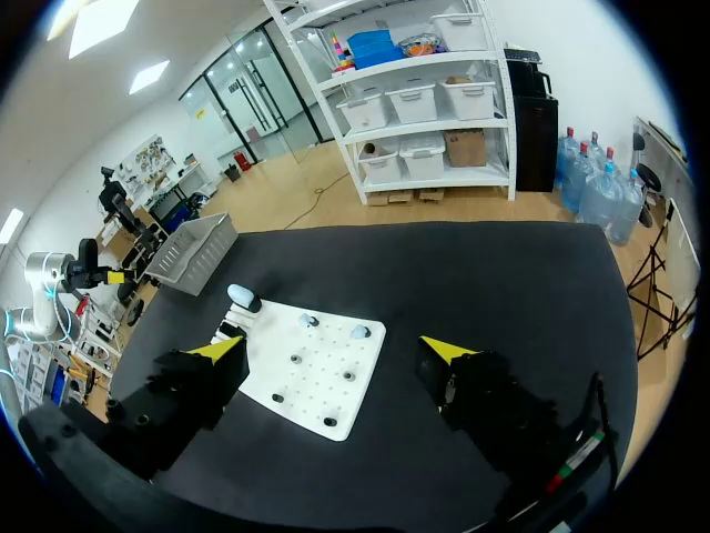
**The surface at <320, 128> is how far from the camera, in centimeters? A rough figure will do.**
318 cm

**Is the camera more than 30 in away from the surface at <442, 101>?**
Yes

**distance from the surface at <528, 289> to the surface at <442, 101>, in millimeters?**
1505 mm

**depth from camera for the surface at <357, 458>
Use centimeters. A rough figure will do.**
19 cm

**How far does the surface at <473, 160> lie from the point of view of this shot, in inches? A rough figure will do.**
52 in

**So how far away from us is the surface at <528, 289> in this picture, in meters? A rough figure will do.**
0.23 m

